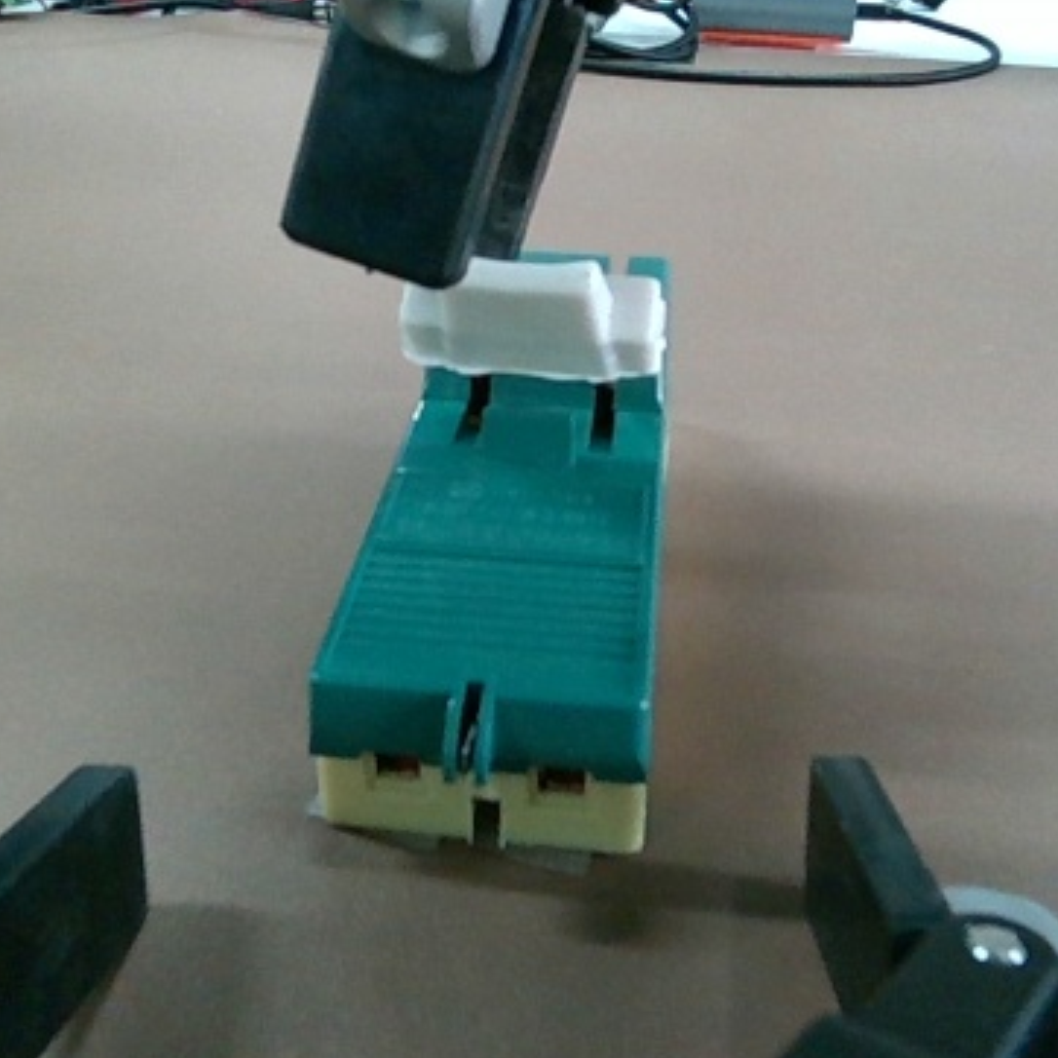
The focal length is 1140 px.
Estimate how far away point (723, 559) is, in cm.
21.3
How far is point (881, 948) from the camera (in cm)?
11.7
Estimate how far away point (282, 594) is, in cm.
20.1
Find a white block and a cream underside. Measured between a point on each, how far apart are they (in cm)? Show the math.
White block: pixel (536, 320), depth ≈ 17.8 cm
Cream underside: pixel (469, 793), depth ≈ 14.9 cm
Gap across the image ≈ 6.5 cm
Depth gap = 17.8 - 14.9 = 2.9 cm
Distance = √(gap across the image² + depth gap²) = √(6.5² + 2.9²) = 7.1 cm
